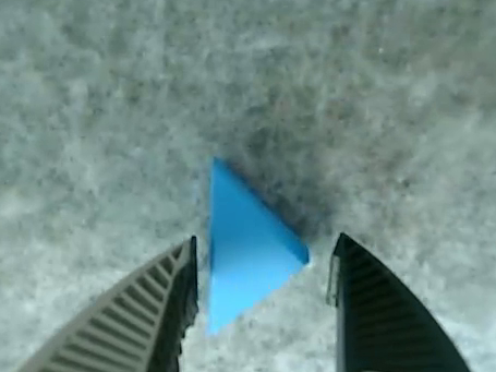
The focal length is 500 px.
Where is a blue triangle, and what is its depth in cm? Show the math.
Location: (256, 253)
Edge pixels: (210, 246), (306, 248)
Span in pixels = √((306 - 210)² + (248 - 246)²) = 96 px
Physical span ≈ 2.4 cm
Distance from the camera = focal length · physical span / span in pixels = 500 · 2.4 / 96 = 12.5 cm
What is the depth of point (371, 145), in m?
0.12
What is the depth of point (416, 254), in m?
0.14
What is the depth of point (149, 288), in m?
0.10
